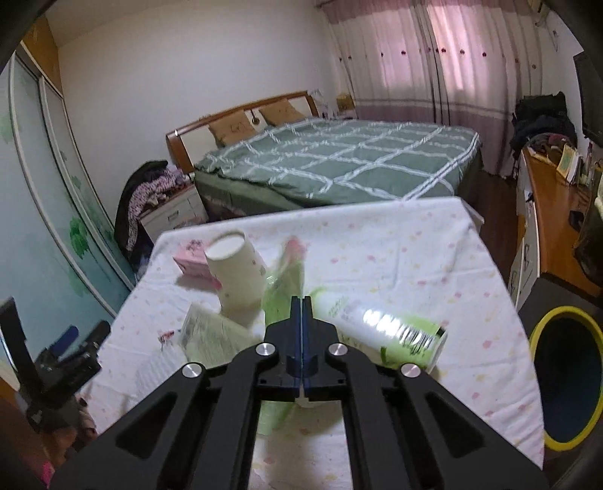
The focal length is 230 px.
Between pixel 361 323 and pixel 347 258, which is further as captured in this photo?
pixel 347 258

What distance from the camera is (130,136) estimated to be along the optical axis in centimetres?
157.2

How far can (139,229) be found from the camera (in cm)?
163.8

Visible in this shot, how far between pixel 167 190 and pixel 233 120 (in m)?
0.992

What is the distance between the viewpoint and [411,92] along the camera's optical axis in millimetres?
2161

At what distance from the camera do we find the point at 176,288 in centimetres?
34.6

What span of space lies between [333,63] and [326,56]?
5.83 inches

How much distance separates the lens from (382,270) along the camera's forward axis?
28.3 centimetres

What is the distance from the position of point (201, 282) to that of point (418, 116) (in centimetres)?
304.7

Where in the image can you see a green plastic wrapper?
(285,287)

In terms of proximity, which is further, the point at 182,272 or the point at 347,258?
the point at 182,272

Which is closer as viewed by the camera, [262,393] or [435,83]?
[262,393]

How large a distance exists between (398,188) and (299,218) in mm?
594

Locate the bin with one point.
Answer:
[565,381]

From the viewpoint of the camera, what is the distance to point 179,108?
178.8 centimetres

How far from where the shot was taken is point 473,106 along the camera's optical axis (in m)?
1.671

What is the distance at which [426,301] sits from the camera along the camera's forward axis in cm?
23.0

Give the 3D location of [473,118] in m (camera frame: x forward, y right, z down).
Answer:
(1.740, 1.952, -1.430)

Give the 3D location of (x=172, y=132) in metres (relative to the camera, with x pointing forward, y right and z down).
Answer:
(1.814, -1.241, -1.113)
